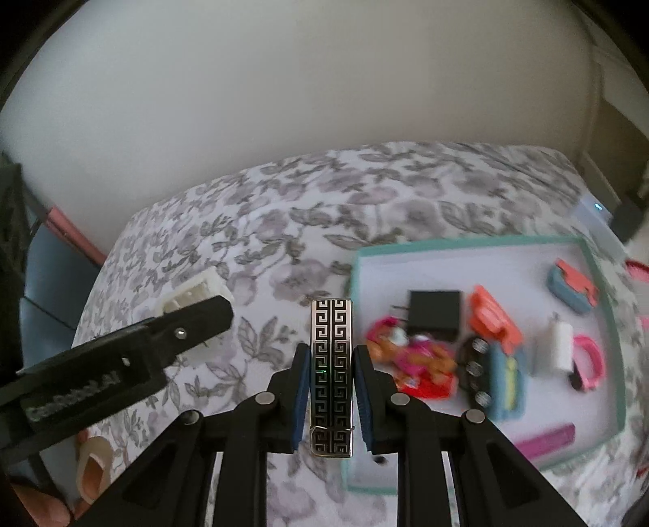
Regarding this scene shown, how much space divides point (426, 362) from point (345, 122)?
17.43 inches

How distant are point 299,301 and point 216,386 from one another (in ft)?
0.482

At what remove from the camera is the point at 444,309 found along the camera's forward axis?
19.9 centimetres

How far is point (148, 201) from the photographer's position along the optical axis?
25.82 inches

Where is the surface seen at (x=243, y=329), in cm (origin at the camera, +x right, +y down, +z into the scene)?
(-10.5, 5.3, 29.0)

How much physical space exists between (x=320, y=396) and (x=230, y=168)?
0.593m

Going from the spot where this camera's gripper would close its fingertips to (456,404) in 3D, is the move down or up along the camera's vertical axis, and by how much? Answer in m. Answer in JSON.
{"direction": "down", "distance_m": 0.068}

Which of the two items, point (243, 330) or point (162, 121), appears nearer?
point (243, 330)

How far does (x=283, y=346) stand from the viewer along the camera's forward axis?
0.264 m

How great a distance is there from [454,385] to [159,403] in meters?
0.372

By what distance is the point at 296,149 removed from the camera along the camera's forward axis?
47.2 cm

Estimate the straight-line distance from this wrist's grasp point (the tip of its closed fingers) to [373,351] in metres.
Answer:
0.077

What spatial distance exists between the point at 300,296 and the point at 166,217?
1.658 ft

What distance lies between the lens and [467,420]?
0.064 meters

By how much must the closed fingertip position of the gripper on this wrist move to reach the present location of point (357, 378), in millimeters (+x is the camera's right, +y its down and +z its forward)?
(12, 5, -22)

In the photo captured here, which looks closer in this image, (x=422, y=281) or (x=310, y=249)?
(x=422, y=281)

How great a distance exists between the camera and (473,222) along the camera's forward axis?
0.869 ft

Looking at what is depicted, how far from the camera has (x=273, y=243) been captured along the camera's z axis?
345 mm

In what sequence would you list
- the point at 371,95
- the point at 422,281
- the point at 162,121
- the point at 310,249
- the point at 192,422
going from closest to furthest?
the point at 192,422
the point at 422,281
the point at 310,249
the point at 371,95
the point at 162,121

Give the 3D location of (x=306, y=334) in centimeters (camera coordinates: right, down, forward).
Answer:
(-2.4, 5.2, 26.4)

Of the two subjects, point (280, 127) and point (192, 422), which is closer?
point (192, 422)

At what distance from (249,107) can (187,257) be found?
0.329 meters

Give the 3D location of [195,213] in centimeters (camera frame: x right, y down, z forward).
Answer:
(-29.7, -16.1, 48.2)

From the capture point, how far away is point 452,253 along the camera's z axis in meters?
0.244

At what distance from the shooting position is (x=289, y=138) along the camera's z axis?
453 mm

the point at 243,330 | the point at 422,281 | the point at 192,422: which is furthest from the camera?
the point at 243,330

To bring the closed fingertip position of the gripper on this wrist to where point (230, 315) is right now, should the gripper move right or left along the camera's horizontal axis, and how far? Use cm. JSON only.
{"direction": "left", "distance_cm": 5.1}
